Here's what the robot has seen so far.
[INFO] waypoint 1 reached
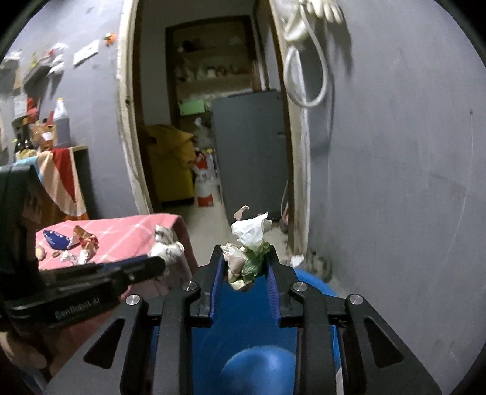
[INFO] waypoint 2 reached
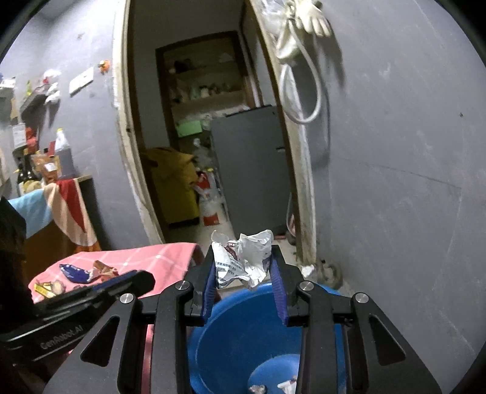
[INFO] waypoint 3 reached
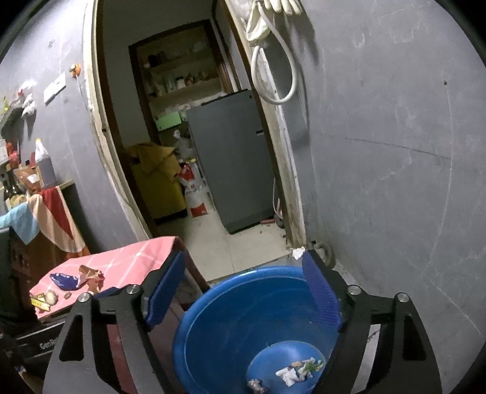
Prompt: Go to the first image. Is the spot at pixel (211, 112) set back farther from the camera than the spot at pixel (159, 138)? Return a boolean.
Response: False

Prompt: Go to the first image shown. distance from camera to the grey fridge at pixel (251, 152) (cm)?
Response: 106.3

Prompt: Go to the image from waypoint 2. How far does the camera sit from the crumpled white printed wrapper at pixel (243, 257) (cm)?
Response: 10.2

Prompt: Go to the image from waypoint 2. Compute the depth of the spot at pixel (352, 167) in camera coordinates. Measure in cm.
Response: 57.2

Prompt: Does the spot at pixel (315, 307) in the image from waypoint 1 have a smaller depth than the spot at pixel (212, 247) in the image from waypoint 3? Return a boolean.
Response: True

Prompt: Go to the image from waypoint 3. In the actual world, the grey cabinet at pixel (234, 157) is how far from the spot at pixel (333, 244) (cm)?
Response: 72.3

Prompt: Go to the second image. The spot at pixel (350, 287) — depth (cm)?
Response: 69.9

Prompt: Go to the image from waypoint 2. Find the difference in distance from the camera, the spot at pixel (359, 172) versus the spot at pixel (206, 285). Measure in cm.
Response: 45.9

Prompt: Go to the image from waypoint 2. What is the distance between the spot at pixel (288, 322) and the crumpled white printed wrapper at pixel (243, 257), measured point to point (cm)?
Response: 4.7

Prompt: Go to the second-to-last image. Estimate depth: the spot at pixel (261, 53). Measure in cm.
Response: 117.1

